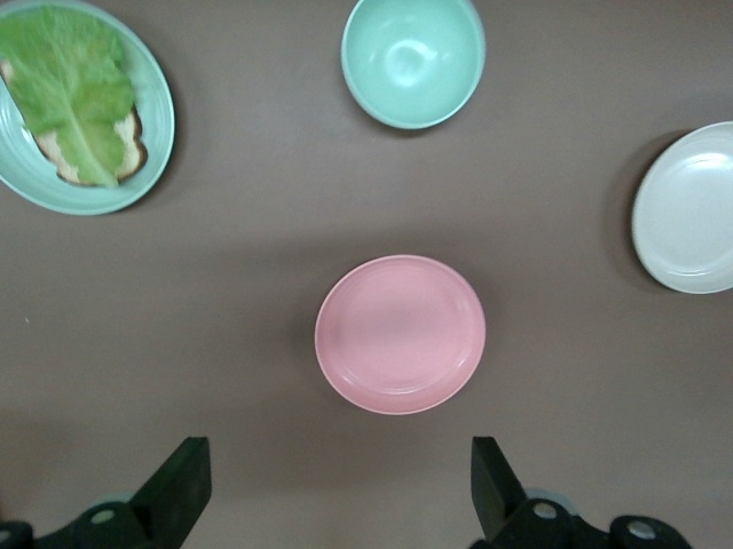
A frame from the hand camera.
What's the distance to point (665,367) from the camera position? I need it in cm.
57.3 cm
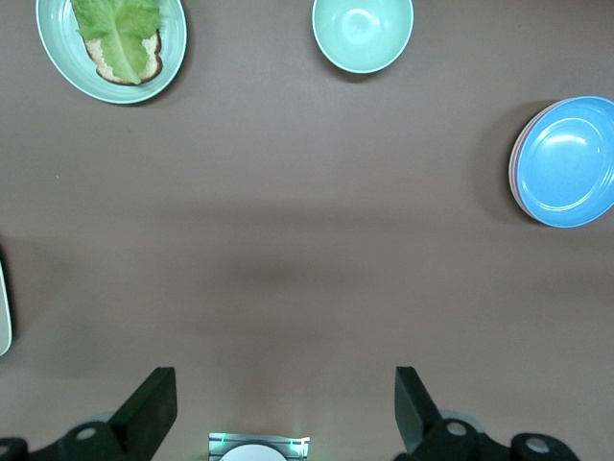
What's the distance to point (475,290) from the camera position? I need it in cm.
64.9 cm
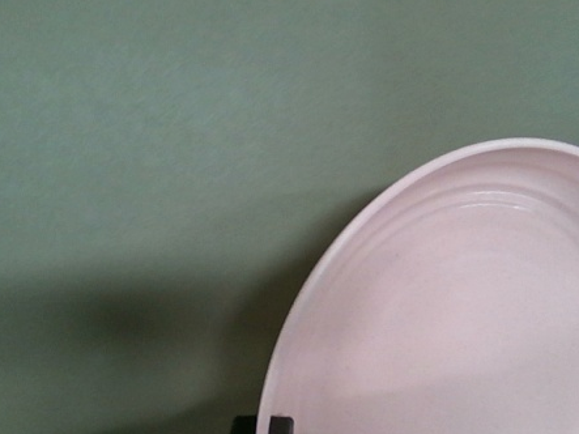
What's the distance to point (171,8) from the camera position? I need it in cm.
18.1 cm
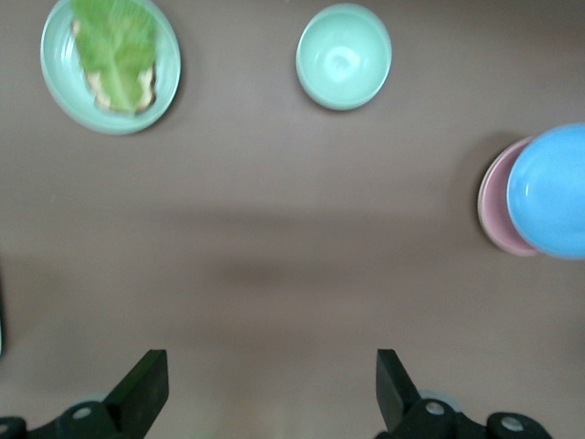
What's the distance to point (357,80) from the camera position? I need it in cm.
54.7 cm
